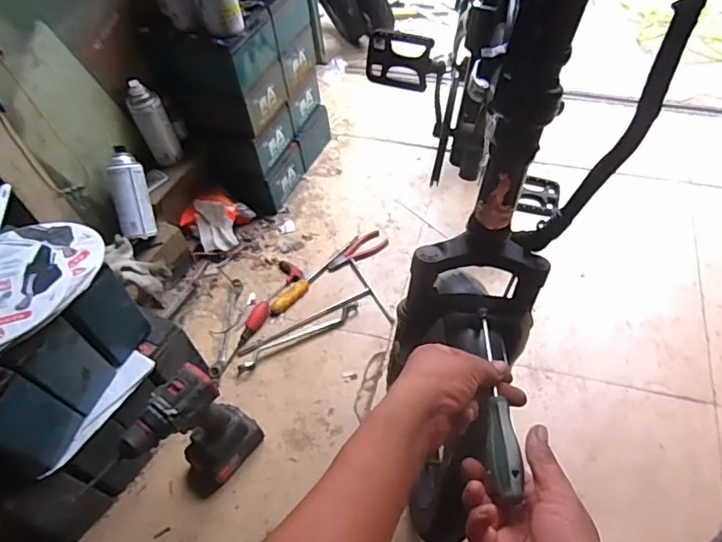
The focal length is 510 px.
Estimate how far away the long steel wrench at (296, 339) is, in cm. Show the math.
Opposite edges: (236, 366), (358, 306)
Physical span parallel to the image plane: about 26.2 cm
Span in pixels = sqrt((358 - 236)^2 + (366 - 306)^2) = 136 px
Distance = focal length * physical span / span in pixels = 510 * 26.2 / 136 = 98.2 cm
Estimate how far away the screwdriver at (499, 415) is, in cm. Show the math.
Opposite edges: (486, 319), (509, 503)
Physical span parallel to the image plane: about 17.7 cm
Span in pixels = sqrt((509 - 486)^2 + (503 - 319)^2) = 185 px
Distance = focal length * physical span / span in pixels = 510 * 17.7 / 185 = 48.8 cm
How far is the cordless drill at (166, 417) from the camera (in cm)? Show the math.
Opposite edges: (199, 367), (100, 477)
Physical span parallel to the image plane: about 22.1 cm
Span in pixels = sqrt((199 - 100)^2 + (477 - 367)^2) = 148 px
Distance = focal length * physical span / span in pixels = 510 * 22.1 / 148 = 76.2 cm
